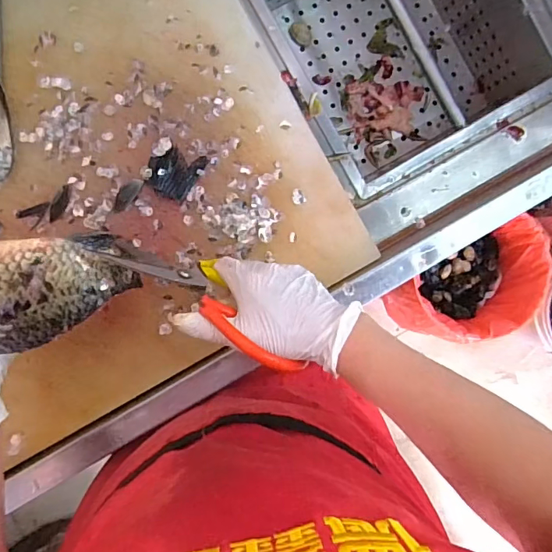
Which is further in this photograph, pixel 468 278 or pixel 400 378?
pixel 468 278

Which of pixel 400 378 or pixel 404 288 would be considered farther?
pixel 404 288

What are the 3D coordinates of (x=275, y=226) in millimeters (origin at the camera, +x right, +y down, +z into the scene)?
(-1, -56, 510)

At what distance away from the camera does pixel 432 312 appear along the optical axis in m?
0.985

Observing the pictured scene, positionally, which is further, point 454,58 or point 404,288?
point 404,288

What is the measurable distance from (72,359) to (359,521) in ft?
1.177

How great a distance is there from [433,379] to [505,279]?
82.1cm

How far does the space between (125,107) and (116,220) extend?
12.6cm

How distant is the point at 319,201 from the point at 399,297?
57.8cm

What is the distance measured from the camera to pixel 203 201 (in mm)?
501

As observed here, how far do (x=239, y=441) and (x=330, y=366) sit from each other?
0.294 ft

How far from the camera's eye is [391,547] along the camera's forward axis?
0.215 meters

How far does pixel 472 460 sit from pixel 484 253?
84.6 centimetres

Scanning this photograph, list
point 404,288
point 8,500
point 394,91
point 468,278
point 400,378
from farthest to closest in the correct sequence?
point 468,278
point 404,288
point 394,91
point 8,500
point 400,378

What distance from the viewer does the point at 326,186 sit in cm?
51.8

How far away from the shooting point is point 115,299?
19.19 inches

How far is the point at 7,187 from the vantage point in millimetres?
474

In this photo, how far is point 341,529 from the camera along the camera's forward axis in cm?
22.6

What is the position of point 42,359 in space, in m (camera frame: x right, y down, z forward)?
(-0.249, 0.088, 0.479)

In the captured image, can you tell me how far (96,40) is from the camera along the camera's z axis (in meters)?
0.479

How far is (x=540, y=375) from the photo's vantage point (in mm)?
1392

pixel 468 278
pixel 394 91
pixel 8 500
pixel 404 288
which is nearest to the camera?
pixel 8 500

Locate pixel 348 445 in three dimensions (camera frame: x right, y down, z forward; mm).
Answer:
(62, 145, 412)
